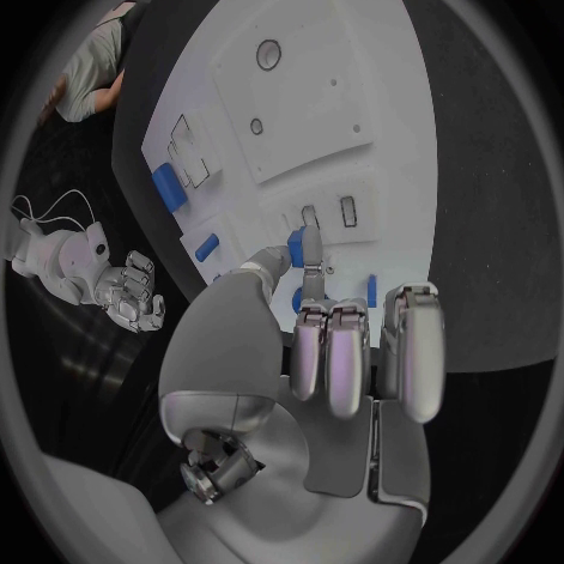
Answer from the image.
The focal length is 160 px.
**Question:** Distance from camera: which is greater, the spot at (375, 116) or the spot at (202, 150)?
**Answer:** The spot at (202, 150).

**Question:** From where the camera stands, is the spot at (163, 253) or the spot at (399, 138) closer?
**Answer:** The spot at (399, 138).

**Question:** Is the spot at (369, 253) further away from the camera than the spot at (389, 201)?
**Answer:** Yes.

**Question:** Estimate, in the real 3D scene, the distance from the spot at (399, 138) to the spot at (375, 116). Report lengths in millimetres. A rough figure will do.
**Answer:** 22 millimeters.

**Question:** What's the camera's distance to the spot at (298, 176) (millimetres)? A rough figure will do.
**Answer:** 135 millimeters.

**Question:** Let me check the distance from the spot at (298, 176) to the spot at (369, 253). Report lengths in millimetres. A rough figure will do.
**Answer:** 89 millimeters.

